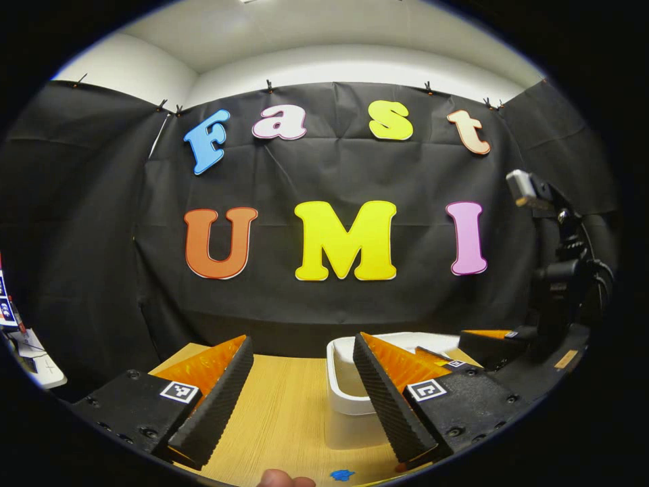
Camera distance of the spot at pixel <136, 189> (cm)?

Around 61.3 cm

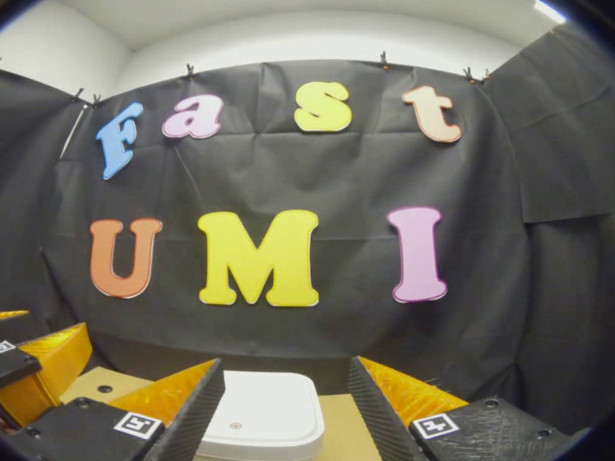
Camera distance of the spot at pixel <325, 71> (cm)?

Around 84.6 cm

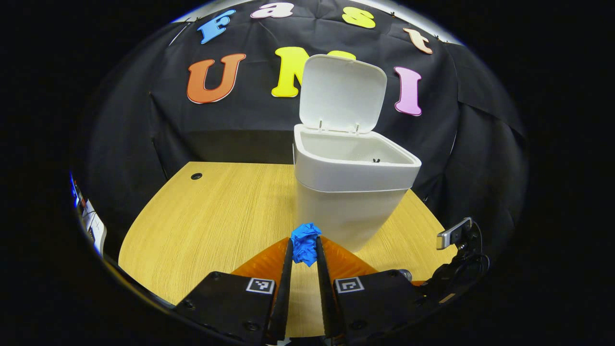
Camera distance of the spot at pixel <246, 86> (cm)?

Around 50.3 cm

